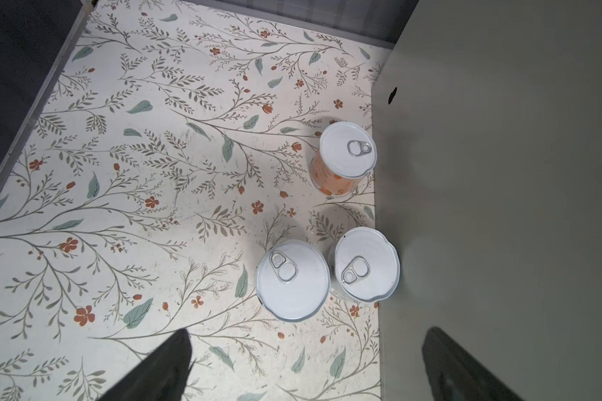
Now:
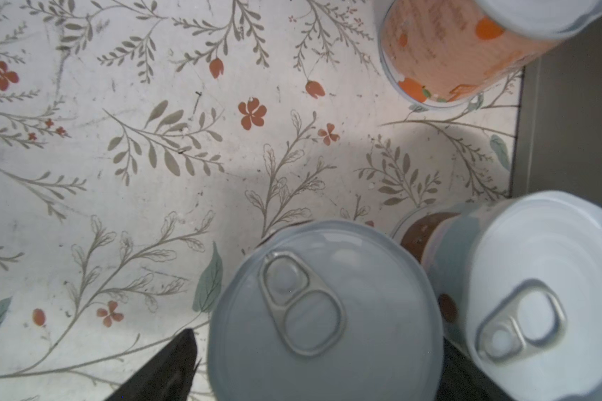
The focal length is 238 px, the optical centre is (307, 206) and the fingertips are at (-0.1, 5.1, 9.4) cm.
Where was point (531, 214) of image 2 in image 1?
[356, 234]
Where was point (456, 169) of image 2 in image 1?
[350, 222]
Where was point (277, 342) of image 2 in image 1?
[276, 279]
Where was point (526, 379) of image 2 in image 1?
[360, 289]
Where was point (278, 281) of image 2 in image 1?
[275, 260]
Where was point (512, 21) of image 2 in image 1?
[343, 174]
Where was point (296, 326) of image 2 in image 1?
[282, 272]
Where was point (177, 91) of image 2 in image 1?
[225, 201]
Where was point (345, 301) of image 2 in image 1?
[297, 264]
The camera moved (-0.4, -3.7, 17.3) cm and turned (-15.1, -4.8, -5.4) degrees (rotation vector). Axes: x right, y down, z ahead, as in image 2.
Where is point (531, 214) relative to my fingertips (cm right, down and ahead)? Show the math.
Match in image 1: (356, 234)
Lens distortion: small
Corrected for the turn = (356, 234) rotated by (15.1, 4.8, 5.4) degrees = (377, 176)
Shift in x = 377 - 531 = -154 px
Pixels from centre = 377 - 307 = 70 px
Depth = (focal length · move right - pixels from centre · move ahead) / shift = (238 · (-0.4) - 70 · 17.3) / (-154) = (-95.2 - 1211) / (-154) = -1306.2 / (-154) = 8.5 cm
Right of the camera = (x - centre x) · depth / focal length = (531 - 307) · 8.5 / 238 = 8.0 cm
Down from the camera = (y - centre y) · depth / focal length = (214 - 206) · 8.5 / 238 = 0.3 cm
Offset = (right, down, depth) - fingertips = (8.0, 0.3, 8.5) - (-0.1, 5.1, 9.4) = (8.1, -4.8, -0.9) cm
Would the fingertips close on that exact spot? no
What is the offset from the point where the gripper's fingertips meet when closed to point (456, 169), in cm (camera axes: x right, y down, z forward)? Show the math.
Match in image 1: (350, 222)
Lens distortion: small
Corrected for the turn = (350, 222) rotated by (15.1, 4.8, 5.4) degrees = (373, 164)
Shift in x = 373 - 456 = -83 px
Pixels from centre = 373 - 307 = 66 px
Depth = (focal length · move right - pixels from centre · move ahead) / shift = (238 · (-0.4) - 66 · 17.3) / (-83) = (-95.2 - 1141.8) / (-83) = -1237 / (-83) = 14.9 cm
Right of the camera = (x - centre x) · depth / focal length = (456 - 307) · 14.9 / 238 = 9.3 cm
Down from the camera = (y - centre y) · depth / focal length = (169 - 206) · 14.9 / 238 = -2.3 cm
Offset = (right, down, depth) - fingertips = (9.3, -2.3, 14.9) - (-0.1, 5.1, 9.4) = (9.4, -7.4, 5.5) cm
Would the fingertips close on that exact spot? no
